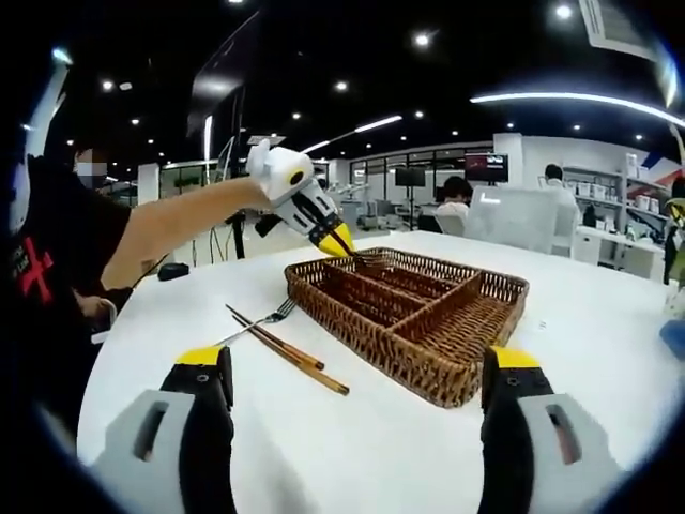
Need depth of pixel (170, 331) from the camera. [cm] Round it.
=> 24cm.
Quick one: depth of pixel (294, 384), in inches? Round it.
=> 8in.
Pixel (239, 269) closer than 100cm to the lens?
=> Yep.
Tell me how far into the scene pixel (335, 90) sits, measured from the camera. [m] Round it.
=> 3.13m.
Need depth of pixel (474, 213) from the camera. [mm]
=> 986mm.
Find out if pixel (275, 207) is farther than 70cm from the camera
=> Nope.
